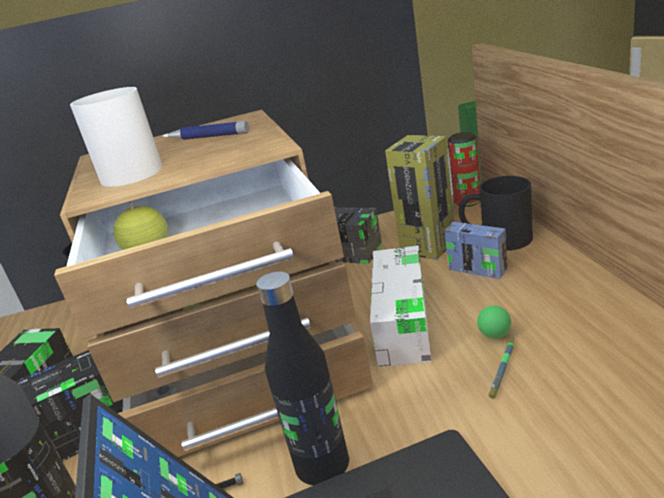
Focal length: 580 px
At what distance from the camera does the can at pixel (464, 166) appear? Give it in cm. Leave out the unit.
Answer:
107.7
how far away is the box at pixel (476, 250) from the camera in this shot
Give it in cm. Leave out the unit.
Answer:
87.6
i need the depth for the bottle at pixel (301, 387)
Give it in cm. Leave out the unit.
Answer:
54.2
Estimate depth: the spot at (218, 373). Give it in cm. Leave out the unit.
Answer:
78.4
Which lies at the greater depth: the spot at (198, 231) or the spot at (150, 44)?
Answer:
spot at (150, 44)
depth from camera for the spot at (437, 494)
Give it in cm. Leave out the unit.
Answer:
55.2
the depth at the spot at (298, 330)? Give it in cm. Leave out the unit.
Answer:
53.7
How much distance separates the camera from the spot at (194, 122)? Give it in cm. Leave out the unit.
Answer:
135.4
